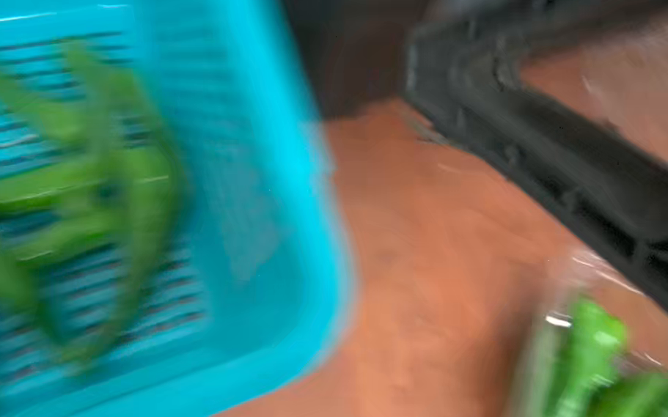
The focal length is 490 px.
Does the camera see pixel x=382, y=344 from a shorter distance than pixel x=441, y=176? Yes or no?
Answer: yes
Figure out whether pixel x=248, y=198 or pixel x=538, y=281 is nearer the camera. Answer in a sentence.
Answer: In this photo, of pixel x=538, y=281 and pixel x=248, y=198, the one closer to the camera is pixel x=248, y=198.
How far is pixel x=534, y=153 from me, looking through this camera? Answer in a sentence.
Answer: The estimated depth of pixel x=534, y=153 from the camera is 11.6 centimetres.
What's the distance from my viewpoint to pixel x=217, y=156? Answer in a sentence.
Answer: The distance between the lens and pixel x=217, y=156 is 22.4 centimetres.
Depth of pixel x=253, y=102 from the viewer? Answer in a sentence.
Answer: The range from the camera to pixel x=253, y=102 is 18.3 centimetres.
